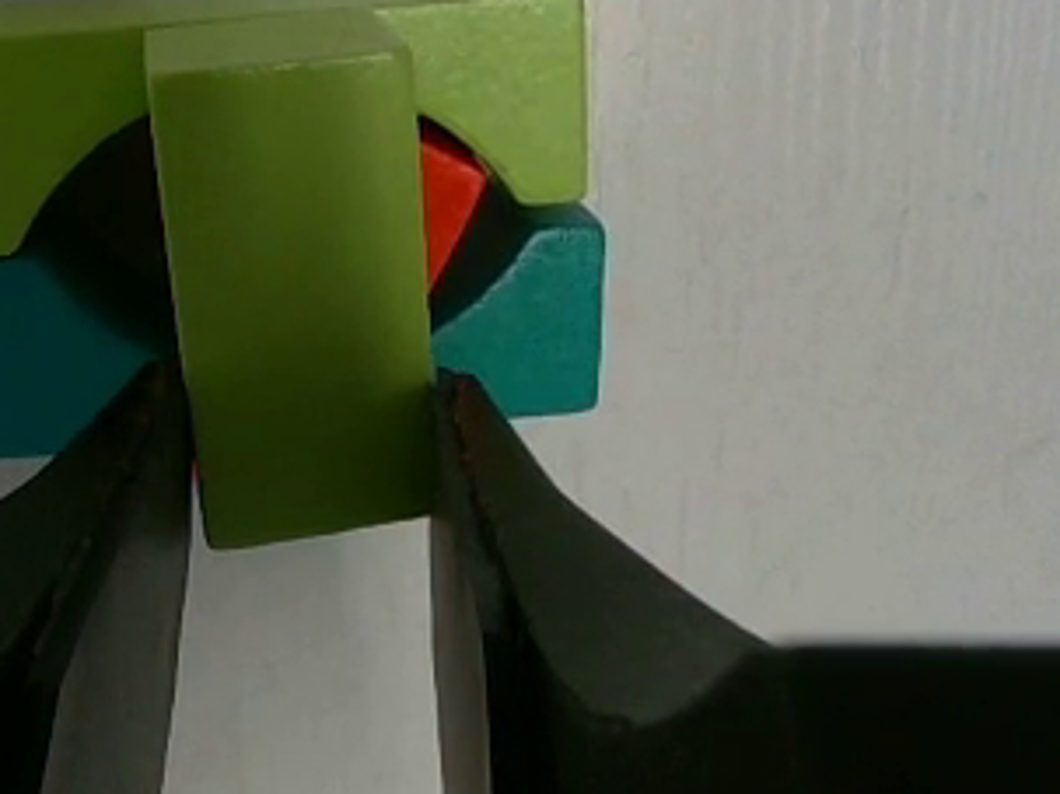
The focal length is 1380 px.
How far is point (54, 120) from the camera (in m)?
0.15
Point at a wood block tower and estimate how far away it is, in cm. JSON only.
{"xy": [8, 103], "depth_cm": 14.9}
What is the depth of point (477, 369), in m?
0.17
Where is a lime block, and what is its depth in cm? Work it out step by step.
Location: (288, 264)
Edges: (174, 291), (428, 262)
Size in the image = √((428 − 174)² + (291 − 262)²) = 256 px
Physical size ≈ 2.5 cm
Depth = focal length × physical size ÷ size in the image = 1380 × 2.5 ÷ 256 = 13.5 cm
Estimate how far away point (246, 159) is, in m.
0.13
